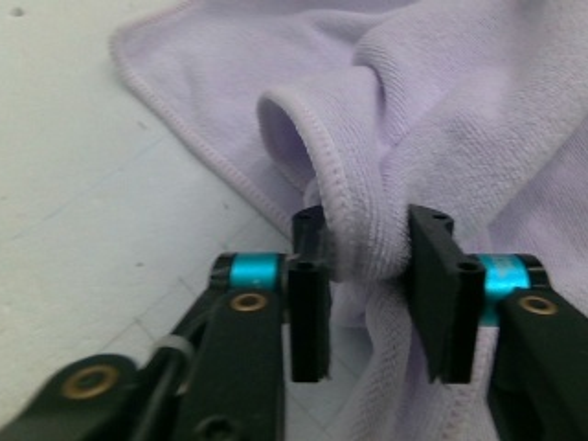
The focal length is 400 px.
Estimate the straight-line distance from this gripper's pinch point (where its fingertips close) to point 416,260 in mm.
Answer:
22

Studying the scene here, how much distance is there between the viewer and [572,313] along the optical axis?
65 mm

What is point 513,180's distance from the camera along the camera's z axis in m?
0.109

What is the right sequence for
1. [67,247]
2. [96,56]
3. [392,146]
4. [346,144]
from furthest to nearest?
[96,56] > [67,247] > [392,146] > [346,144]

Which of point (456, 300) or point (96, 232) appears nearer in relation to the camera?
point (456, 300)

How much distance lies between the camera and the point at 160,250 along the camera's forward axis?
6.13 inches

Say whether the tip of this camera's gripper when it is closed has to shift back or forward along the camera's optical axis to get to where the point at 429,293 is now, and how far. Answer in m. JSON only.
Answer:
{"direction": "back", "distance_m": 0.029}

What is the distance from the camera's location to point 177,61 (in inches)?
7.84

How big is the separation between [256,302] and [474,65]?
12.0 cm

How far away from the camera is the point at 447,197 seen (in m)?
0.111

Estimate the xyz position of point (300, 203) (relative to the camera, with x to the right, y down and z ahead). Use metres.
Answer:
(0.003, -0.007, 0.163)

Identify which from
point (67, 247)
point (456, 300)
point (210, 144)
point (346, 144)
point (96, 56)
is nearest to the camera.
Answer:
point (456, 300)

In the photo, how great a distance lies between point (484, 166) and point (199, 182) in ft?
0.364

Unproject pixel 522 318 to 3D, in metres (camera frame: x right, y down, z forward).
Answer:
(0.039, 0.017, 0.065)

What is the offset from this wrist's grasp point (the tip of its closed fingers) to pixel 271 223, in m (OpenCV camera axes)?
(-0.029, -0.006, 0.049)

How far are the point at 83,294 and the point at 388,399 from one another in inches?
4.38

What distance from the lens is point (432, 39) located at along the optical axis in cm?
13.8

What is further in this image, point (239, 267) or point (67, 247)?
point (67, 247)

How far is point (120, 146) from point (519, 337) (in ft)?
0.550

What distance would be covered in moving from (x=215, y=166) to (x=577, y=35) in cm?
13.6

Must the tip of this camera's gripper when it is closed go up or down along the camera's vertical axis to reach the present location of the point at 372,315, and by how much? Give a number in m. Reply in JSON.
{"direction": "down", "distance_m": 0.018}

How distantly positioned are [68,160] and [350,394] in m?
0.145

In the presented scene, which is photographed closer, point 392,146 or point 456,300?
point 456,300

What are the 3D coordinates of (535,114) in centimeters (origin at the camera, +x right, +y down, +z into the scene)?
(6.9, -3.0, 10.8)

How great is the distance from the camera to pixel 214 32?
0.684 ft

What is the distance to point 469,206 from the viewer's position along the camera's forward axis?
0.363 feet

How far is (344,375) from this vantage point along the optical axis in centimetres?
13.5
